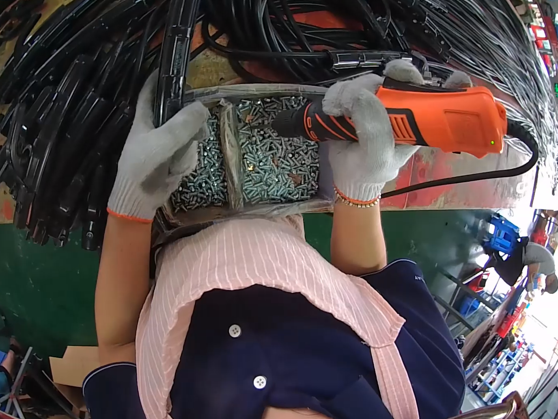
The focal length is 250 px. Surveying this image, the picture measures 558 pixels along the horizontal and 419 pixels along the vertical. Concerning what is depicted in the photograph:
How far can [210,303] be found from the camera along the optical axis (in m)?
0.194

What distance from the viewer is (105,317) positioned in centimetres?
22.3

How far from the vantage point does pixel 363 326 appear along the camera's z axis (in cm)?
18.7

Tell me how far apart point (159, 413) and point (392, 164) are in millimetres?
271

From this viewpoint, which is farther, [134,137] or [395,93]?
[134,137]

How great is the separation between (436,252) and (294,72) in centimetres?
208.9

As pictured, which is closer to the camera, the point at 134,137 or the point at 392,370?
the point at 392,370

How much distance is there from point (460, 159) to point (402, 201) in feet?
0.825

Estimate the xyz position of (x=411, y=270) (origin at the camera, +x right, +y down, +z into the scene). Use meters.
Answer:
(0.190, 0.084, 0.313)

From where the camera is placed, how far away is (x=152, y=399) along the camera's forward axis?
13.0 cm

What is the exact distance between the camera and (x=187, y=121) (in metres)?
0.203

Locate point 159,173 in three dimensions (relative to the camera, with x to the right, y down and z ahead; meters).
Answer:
(-0.114, -0.035, 0.218)

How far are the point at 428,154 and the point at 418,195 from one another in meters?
0.097

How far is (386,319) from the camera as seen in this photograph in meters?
0.200

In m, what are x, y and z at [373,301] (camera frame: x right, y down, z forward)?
(0.097, 0.091, 0.227)

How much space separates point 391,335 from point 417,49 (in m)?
0.545

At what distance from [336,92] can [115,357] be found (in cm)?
37.4

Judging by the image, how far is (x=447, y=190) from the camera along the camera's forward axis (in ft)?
1.812

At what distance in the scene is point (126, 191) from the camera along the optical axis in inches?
8.29

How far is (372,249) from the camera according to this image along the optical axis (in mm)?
309
